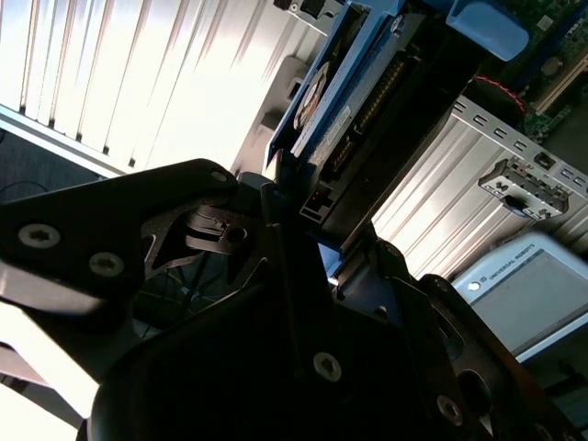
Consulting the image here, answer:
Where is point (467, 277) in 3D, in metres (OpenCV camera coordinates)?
(0.270, 0.090, 0.558)

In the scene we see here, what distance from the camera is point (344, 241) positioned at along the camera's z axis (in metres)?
0.122

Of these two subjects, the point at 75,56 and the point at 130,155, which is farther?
the point at 130,155

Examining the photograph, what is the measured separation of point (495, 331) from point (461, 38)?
0.667 meters

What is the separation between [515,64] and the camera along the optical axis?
0.410 meters

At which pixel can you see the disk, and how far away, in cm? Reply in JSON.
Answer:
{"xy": [367, 110], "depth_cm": 10.4}

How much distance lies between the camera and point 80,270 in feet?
0.212

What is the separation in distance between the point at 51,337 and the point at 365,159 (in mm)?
87

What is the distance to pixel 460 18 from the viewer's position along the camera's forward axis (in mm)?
87

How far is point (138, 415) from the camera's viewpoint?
0.053 m

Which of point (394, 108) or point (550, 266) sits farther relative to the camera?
point (550, 266)

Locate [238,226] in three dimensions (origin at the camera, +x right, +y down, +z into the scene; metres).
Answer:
(-0.016, 0.002, 0.111)

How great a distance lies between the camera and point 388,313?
99 mm

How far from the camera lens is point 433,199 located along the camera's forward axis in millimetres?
531

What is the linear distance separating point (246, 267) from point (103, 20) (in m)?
0.469

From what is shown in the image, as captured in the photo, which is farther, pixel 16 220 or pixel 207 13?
pixel 207 13

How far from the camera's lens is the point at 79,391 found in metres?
0.063

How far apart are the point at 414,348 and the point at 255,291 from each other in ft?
0.129
